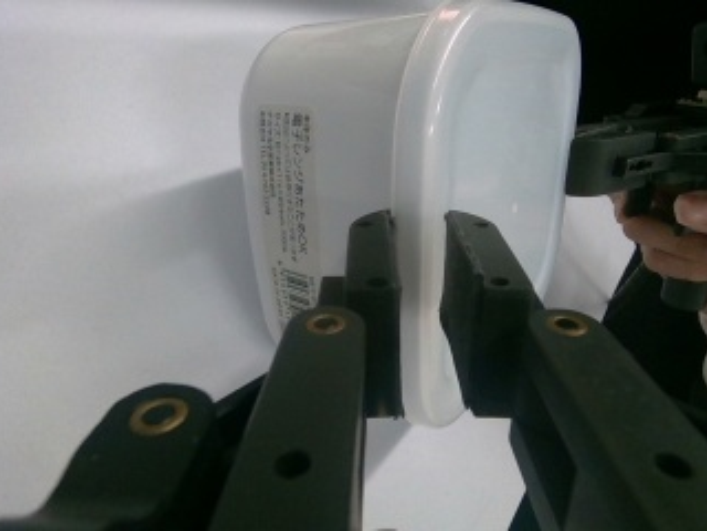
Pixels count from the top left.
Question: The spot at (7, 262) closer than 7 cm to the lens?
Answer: Nope

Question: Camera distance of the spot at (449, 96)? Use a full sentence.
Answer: From the viewpoint of this photo, the spot at (449, 96) is 11.2 cm away.

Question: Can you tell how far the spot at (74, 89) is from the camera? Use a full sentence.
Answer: The photo places the spot at (74, 89) at a depth of 15.4 cm.

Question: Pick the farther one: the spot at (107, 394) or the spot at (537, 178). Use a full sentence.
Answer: Between the spot at (107, 394) and the spot at (537, 178), the object deeper in the scene is the spot at (537, 178).

